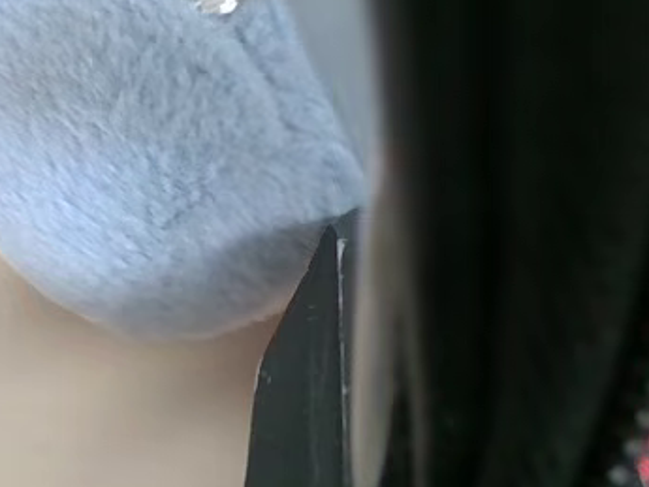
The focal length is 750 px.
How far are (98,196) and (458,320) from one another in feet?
0.179

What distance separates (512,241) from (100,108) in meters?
0.060

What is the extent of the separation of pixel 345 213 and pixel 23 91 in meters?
0.045

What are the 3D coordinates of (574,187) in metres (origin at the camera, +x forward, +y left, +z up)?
(0.054, -0.018, 0.004)

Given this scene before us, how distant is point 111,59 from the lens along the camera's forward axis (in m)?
0.094

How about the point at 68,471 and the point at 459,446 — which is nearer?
the point at 459,446

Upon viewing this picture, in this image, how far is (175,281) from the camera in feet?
0.323

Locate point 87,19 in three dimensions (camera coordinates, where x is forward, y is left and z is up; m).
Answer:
(0.094, 0.031, 0.029)

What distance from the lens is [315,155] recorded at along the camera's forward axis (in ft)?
0.316

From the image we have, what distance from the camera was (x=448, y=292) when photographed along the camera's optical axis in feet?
0.204

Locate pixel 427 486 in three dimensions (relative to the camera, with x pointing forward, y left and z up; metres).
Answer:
(0.064, -0.009, -0.020)

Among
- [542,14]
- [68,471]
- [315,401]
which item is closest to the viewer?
[542,14]

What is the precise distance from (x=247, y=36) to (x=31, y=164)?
1.29 inches

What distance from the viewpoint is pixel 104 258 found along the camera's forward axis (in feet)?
0.319

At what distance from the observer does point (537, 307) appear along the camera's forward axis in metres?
0.059

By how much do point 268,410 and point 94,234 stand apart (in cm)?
3.9

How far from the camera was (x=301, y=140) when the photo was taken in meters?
0.096

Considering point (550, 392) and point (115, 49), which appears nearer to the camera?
point (550, 392)

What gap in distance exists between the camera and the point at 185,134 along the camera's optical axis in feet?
0.311

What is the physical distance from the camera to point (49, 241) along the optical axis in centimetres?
9.8

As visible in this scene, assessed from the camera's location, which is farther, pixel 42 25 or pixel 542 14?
pixel 42 25

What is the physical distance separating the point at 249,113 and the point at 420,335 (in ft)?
0.136

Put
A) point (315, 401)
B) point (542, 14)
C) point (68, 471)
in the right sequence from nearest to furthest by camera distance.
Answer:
point (542, 14)
point (315, 401)
point (68, 471)
